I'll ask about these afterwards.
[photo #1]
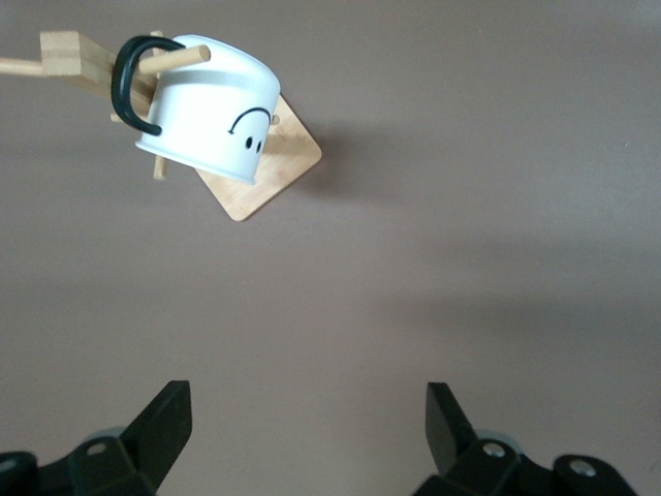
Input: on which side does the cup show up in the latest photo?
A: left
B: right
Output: A
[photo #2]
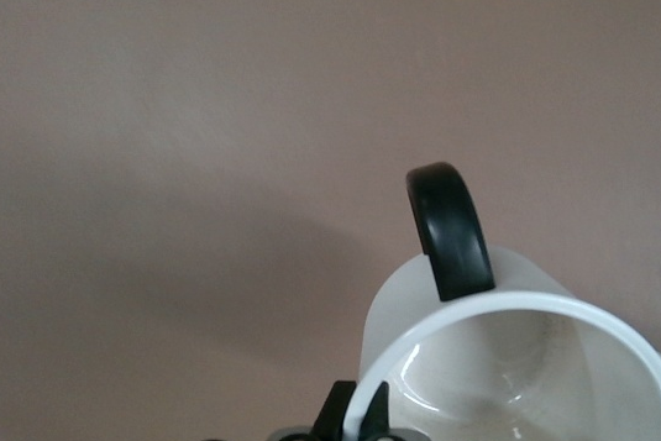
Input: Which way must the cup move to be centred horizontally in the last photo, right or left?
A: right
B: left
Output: B
